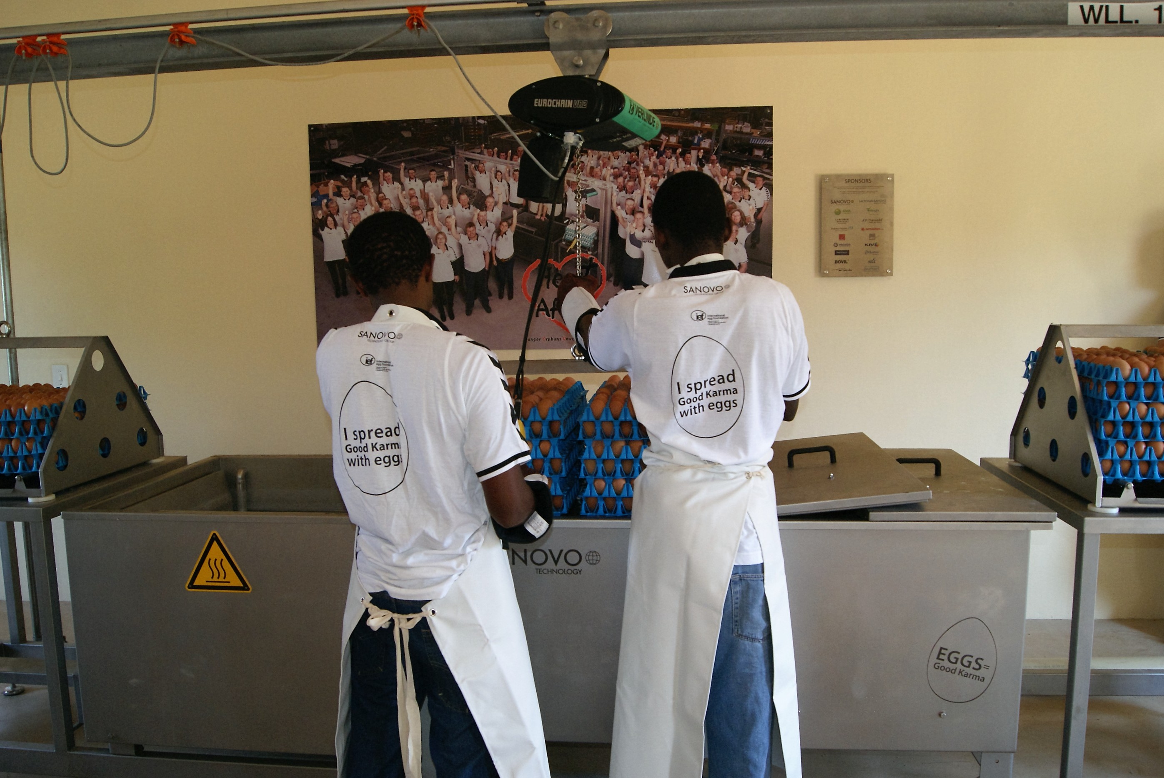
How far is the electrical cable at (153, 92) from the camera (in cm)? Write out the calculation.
Endpoints: (65, 95), (157, 95)
Physical span ≈ 26.3 cm
Span in the image = 157 - 65 = 92 px
Focal length ≈ 870 px
Depth = focal length × physical span / span in the image = 870 × 26.3 / 92 = 248.7 cm
